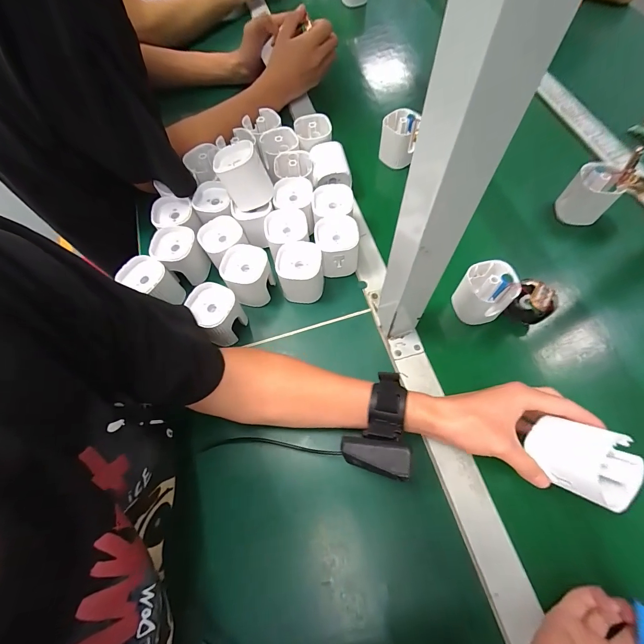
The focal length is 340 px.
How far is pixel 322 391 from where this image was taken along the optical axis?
13.46 inches

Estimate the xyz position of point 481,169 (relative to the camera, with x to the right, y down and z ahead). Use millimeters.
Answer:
(95, -91, 201)

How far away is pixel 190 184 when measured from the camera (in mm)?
475

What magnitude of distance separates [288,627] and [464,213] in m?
0.392

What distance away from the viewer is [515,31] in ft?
0.437

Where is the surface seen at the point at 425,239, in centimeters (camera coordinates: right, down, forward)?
(7.7, -6.1, 25.0)

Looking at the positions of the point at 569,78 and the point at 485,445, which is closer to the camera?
the point at 485,445

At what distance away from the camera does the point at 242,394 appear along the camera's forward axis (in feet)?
1.123

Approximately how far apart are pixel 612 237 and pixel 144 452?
664mm

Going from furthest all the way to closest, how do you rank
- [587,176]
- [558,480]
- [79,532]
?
[587,176], [558,480], [79,532]

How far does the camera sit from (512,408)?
306 mm

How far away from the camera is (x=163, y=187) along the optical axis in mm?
489

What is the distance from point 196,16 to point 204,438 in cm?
97.0

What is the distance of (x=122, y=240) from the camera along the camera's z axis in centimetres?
54.8

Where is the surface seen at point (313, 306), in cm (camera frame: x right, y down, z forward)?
(-1.2, -2.1, 45.5)

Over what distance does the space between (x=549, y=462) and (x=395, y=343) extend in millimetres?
193

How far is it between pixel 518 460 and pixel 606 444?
0.217 feet

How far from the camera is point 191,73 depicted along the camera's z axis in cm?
66.9

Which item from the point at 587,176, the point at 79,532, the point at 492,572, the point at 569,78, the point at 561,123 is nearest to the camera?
the point at 79,532

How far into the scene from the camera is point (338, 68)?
0.630m

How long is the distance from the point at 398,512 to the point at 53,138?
0.562 meters

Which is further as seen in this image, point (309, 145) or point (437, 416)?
point (309, 145)

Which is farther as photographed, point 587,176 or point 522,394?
point 587,176
